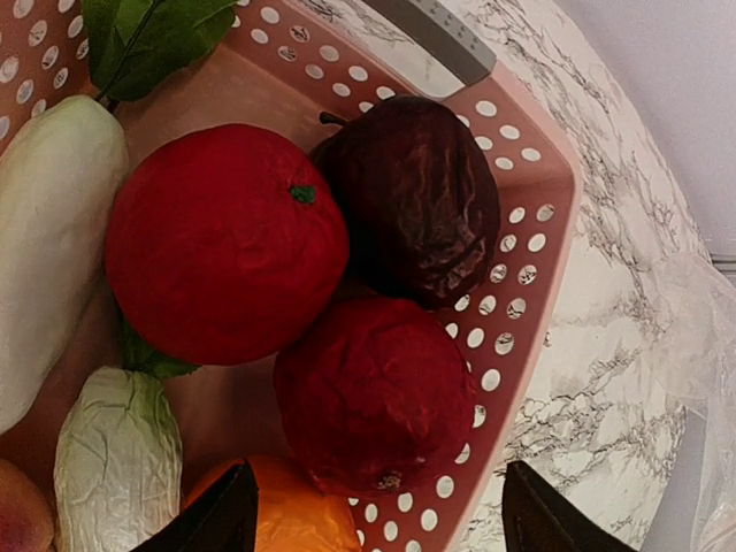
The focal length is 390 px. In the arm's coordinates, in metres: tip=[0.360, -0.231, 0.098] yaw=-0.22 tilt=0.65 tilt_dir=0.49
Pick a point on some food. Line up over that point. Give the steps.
Food: pixel (376, 393)
Going straight down, the gripper lands at: (362, 471)
Offset right in the picture ≈ 0.006 m
Offset up in the picture ≈ 0.023 m
Picture right, in the arm's axes = (cos(yaw), sin(yaw)) = (cos(-0.22), sin(-0.22)) = (0.976, -0.218)
Picture up, in the arm's axes = (-sin(yaw), cos(yaw)) = (0.218, 0.976)
Move = offset right * picture right + offset up * picture up = 0.006 * (0.976, -0.218) + 0.023 * (0.218, 0.976) = (0.011, 0.021) m
New position = tip + move = (0.360, -0.231) + (0.011, 0.021) = (0.371, -0.210) m
Distance to move = sqrt(0.011^2 + 0.021^2) = 0.024 m
Lined up before the move (within 0.02 m)? 0.024 >= 0.02, so no
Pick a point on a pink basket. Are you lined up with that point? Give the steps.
Pink basket: pixel (284, 68)
Going straight down, the gripper lands at: (362, 471)
Offset right in the picture ≈ -0.003 m
Offset up in the picture ≈ 0.150 m
Picture right, in the arm's axes = (cos(yaw), sin(yaw)) = (cos(-0.22), sin(-0.22)) = (0.976, -0.218)
Picture up, in the arm's axes = (-sin(yaw), cos(yaw)) = (0.218, 0.976)
Move = offset right * picture right + offset up * picture up = -0.003 * (0.976, -0.218) + 0.150 * (0.218, 0.976) = (0.030, 0.147) m
New position = tip + move = (0.360, -0.231) + (0.030, 0.147) = (0.390, -0.084) m
Distance to move = sqrt(0.030^2 + 0.147^2) = 0.150 m
Lined up (within 0.02 m)? 0.150 >= 0.02, so no
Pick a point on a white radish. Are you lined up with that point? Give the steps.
White radish: pixel (64, 163)
Going straight down, the gripper lands at: (362, 471)
Offset right in the picture ≈ -0.080 m
Offset up in the picture ≈ 0.090 m
Picture right, in the arm's axes = (cos(yaw), sin(yaw)) = (cos(-0.22), sin(-0.22)) = (0.976, -0.218)
Picture up, in the arm's axes = (-sin(yaw), cos(yaw)) = (0.218, 0.976)
Move = offset right * picture right + offset up * picture up = -0.080 * (0.976, -0.218) + 0.090 * (0.218, 0.976) = (-0.058, 0.105) m
New position = tip + move = (0.360, -0.231) + (-0.058, 0.105) = (0.302, -0.126) m
Distance to move = sqrt((-0.058)^2 + 0.105^2) = 0.120 m
Lined up (within 0.02 m)? 0.120 >= 0.02, so no
